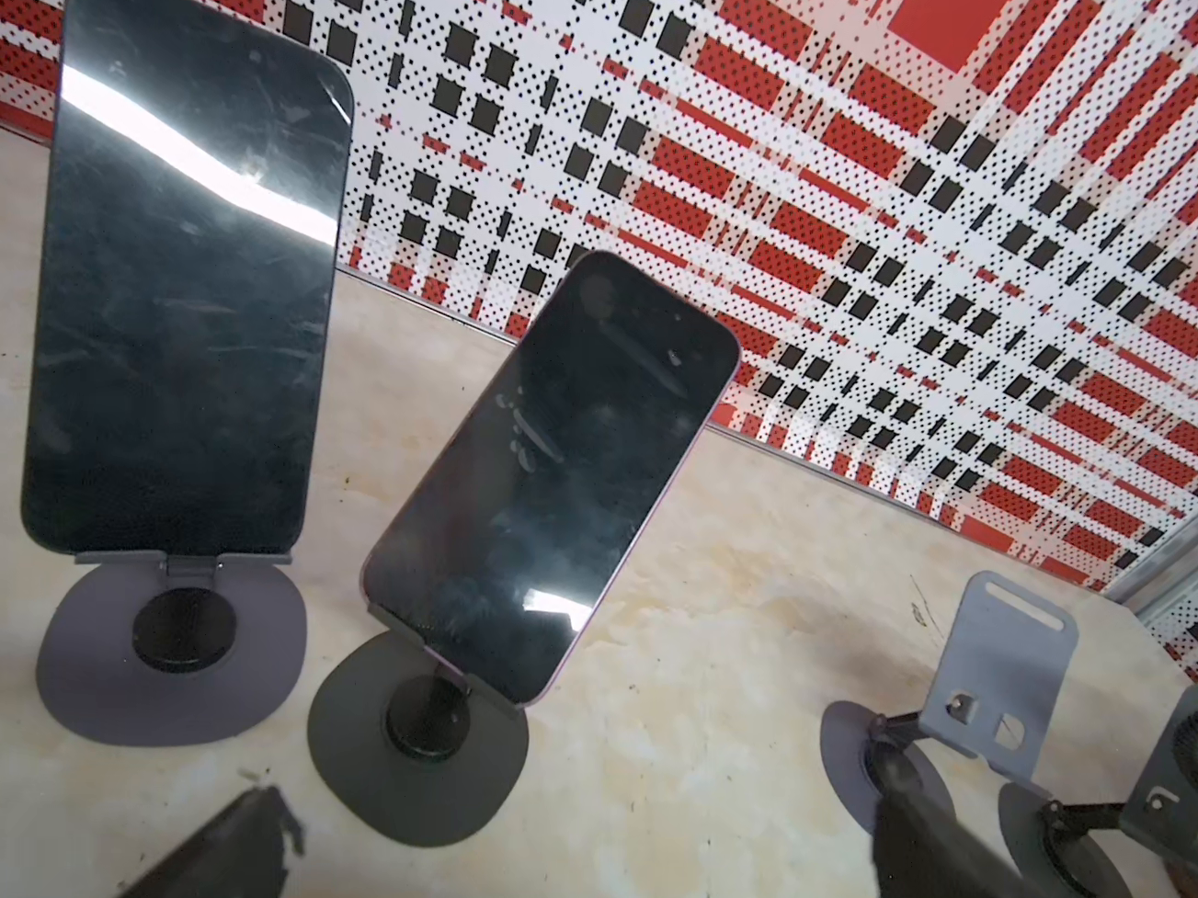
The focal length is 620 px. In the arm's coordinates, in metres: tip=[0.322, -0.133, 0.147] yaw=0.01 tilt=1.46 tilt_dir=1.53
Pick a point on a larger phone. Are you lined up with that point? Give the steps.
Larger phone: at (181, 308)
Where the gripper would land if lowered vertically: below the picture
Gap right in the picture ≈ -0.116 m
Gap up in the picture ≈ 0.124 m
Picture right, in the arm's axes = (cos(yaw), sin(yaw)) = (cos(0.01), sin(0.01)) = (1.000, 0.010)
Picture up, in the arm's axes = (-sin(yaw), cos(yaw)) = (-0.010, 1.000)
Move = gap right * picture right + gap up * picture up = -0.116 * (1.000, 0.010) + 0.124 * (-0.010, 1.000) = (-0.117, 0.123) m
New position = tip + move = (0.322, -0.133) + (-0.117, 0.123) = (0.205, -0.010) m
Length of the move = sqrt((-0.117)^2 + 0.123^2) = 0.170 m
Lined up (within 0.02 m)? 0.170 >= 0.02, so no
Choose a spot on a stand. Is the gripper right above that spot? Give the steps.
Stand: at (172, 653)
Where the gripper would land if lowered vertically: below the picture
Gap right in the picture ≈ -0.099 m
Gap up in the picture ≈ 0.103 m
Picture right, in the arm's axes = (cos(yaw), sin(yaw)) = (cos(0.01), sin(0.01)) = (1.000, 0.010)
Picture up, in the arm's axes = (-sin(yaw), cos(yaw)) = (-0.010, 1.000)
Move = gap right * picture right + gap up * picture up = -0.099 * (1.000, 0.010) + 0.103 * (-0.010, 1.000) = (-0.100, 0.102) m
New position = tip + move = (0.322, -0.133) + (-0.100, 0.102) = (0.222, -0.031) m
Length of the move = sqrt((-0.100)^2 + 0.102^2) = 0.143 m
Lined up (within 0.02 m)? 0.143 >= 0.02, so no
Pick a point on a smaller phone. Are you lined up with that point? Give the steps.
Smaller phone: at (544, 480)
Where the gripper would land if lowered vertically: below the picture
Gap right in the picture ≈ 0.001 m
Gap up in the picture ≈ 0.125 m
Picture right, in the arm's axes = (cos(yaw), sin(yaw)) = (cos(0.01), sin(0.01)) = (1.000, 0.010)
Picture up, in the arm's axes = (-sin(yaw), cos(yaw)) = (-0.010, 1.000)
Move = gap right * picture right + gap up * picture up = 0.001 * (1.000, 0.010) + 0.125 * (-0.010, 1.000) = (0.000, 0.125) m
New position = tip + move = (0.322, -0.133) + (0.000, 0.125) = (0.322, -0.008) m
Length of the move = sqrt(0.000^2 + 0.125^2) = 0.125 m
Lined up (within 0.02 m)? 0.125 >= 0.02, so no
